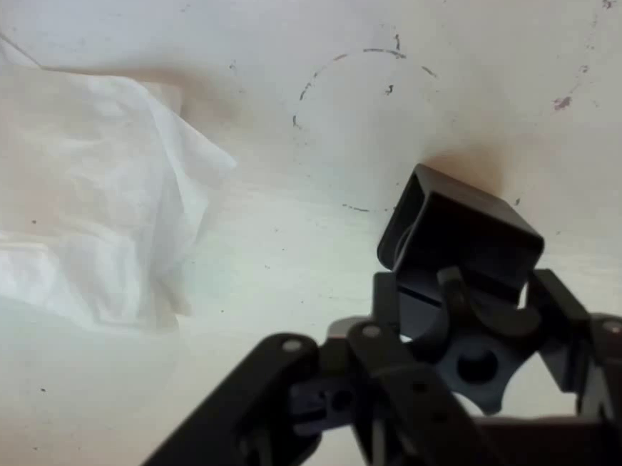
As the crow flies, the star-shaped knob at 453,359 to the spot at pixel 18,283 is 16.5 centimetres.
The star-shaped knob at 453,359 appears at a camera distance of 13.9 centimetres.
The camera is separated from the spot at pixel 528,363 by 26.9 centimetres.
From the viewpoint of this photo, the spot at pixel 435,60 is 22.5 centimetres away.
